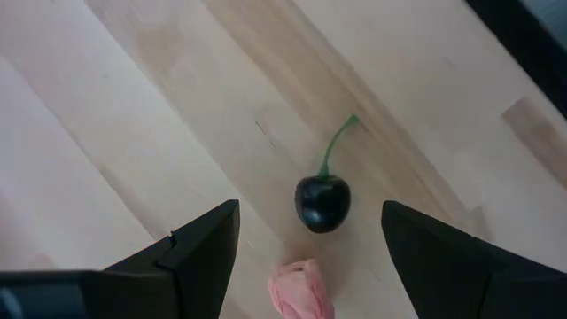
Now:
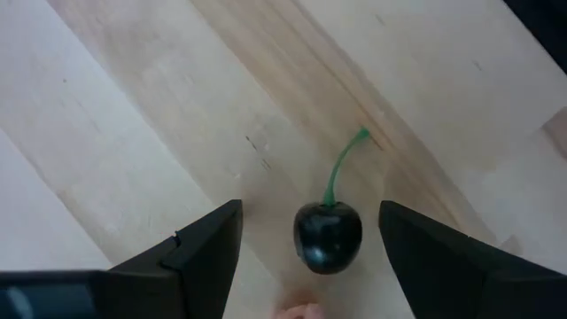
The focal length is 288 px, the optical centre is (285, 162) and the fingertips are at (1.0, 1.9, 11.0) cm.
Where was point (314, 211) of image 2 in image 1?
[312, 182]
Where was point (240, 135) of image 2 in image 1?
[250, 120]
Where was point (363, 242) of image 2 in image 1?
[353, 207]
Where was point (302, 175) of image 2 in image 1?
[302, 153]
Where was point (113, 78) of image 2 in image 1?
[145, 73]
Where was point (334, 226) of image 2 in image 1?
[328, 193]
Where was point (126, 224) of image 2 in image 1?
[157, 196]
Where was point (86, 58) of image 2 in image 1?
[122, 55]
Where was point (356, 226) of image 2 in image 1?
[346, 193]
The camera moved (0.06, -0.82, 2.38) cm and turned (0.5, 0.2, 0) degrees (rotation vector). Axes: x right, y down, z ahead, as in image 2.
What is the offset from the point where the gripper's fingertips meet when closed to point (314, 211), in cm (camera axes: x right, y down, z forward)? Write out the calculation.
Same point in image 1: (312, 182)
Lens distortion: small
Without the rotation = (312, 182) rotated by (-0.5, -0.2, 0) degrees = (311, 185)
Disparity in y = 185 - 211 = -26 px
Pixels from centre = 185 - 162 = 23 px
Depth = (focal length * move down - pixels from centre * move ahead) / disparity = (288 * (-0.82) - 23 * 2.38) / (-26) = (-236.16 - 54.74) / (-26) = -290.9 / (-26) = 11.2 cm
Right of the camera = (x - centre x) * depth / focal length = (314 - 285) * 11.2 / 288 = 1.1 cm
Down from the camera = (y - centre y) * depth / focal length = (211 - 162) * 11.2 / 288 = 1.9 cm
From the fingertips = (right, down, depth) - fingertips = (1.1, 1.9, 11.2) - (1.0, 1.9, 11.0) = (0.1, 0.0, 0.2) cm
Between the fingers? yes
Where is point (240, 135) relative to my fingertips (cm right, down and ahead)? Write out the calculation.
Same point in image 1: (250, 120)
Lens distortion: small
Without the rotation = (250, 120) rotated by (-0.5, -0.2, 0) degrees = (249, 123)
Disparity in y = 123 - 135 = -12 px
Pixels from centre = 123 - 162 = -39 px
Depth = (focal length * move down - pixels from centre * move ahead) / disparity = (288 * (-0.82) - (-39) * 2.38) / (-12) = (-236.16 - (-92.82)) / (-12) = -143.34 / (-12) = 11.9 cm
Right of the camera = (x - centre x) * depth / focal length = (240 - 285) * 11.9 / 288 = -1.9 cm
Down from the camera = (y - centre y) * depth / focal length = (135 - 162) * 11.9 / 288 = -1.1 cm
From the fingertips = (right, down, depth) - fingertips = (-1.9, -1.1, 11.9) - (1.0, 1.9, 11.0) = (-2.9, -3.0, 0.9) cm
Between the fingers? no
